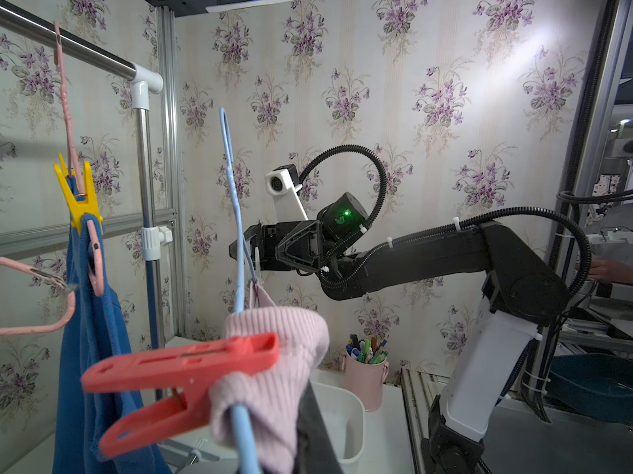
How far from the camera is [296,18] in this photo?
698 mm

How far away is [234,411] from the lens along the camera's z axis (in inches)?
2.58

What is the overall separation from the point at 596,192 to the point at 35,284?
1184 millimetres

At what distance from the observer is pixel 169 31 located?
732 millimetres

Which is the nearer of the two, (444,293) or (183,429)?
(183,429)

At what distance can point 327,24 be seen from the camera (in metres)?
0.689

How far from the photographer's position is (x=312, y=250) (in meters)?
0.347

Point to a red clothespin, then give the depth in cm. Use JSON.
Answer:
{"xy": [178, 377], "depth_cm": 7.0}

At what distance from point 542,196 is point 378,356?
1.674ft

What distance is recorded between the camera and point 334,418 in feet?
1.975

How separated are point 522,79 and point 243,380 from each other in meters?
0.817

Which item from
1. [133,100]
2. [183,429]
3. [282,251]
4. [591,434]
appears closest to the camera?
[183,429]

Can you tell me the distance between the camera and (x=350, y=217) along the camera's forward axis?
38.1 centimetres

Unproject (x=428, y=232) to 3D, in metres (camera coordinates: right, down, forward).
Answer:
(0.158, -0.007, 0.401)

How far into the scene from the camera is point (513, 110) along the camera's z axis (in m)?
0.647

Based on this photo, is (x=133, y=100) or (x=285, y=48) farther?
(x=285, y=48)

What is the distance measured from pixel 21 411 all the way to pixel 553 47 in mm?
1294

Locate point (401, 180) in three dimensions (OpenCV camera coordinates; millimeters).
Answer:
(217, -140, 720)
